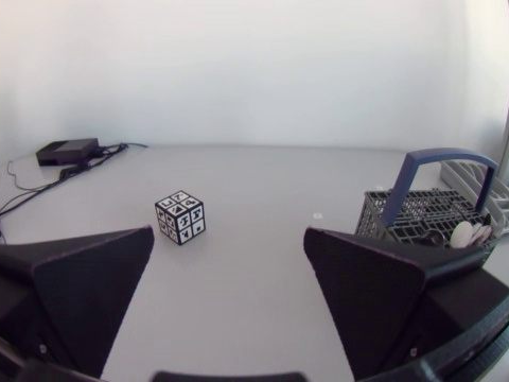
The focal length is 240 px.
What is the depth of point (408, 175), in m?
0.20
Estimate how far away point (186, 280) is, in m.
0.32
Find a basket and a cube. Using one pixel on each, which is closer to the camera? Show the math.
Basket: pixel (420, 212), depth ~ 24.6 cm
Cube: pixel (181, 216), depth ~ 37.3 cm
Depths: 24.6 < 37.3
Closer to the camera: basket
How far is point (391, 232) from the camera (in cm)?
22.1
